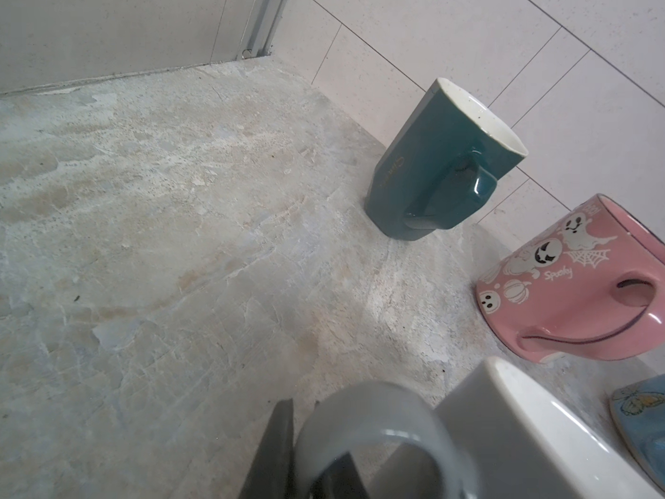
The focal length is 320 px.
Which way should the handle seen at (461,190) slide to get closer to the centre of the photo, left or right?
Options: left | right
left
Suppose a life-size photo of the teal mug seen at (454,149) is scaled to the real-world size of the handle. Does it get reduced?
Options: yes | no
yes
